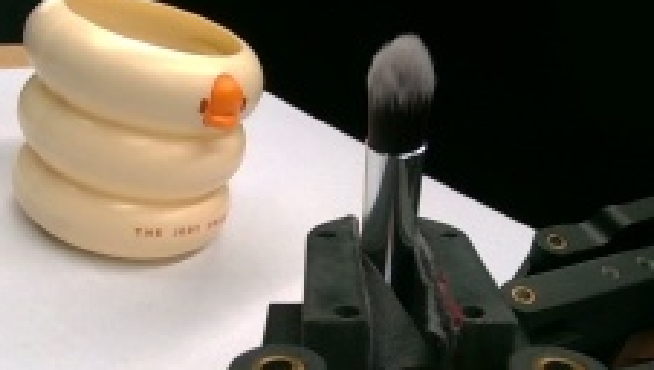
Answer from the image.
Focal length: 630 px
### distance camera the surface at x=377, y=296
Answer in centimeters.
9.5 cm

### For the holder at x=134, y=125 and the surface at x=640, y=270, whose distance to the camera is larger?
the holder at x=134, y=125

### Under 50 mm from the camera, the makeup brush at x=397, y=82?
no

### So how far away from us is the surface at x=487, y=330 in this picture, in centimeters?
7.7 cm

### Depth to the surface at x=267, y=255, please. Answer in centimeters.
33.2 cm

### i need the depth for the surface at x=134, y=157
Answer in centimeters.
25.6 cm

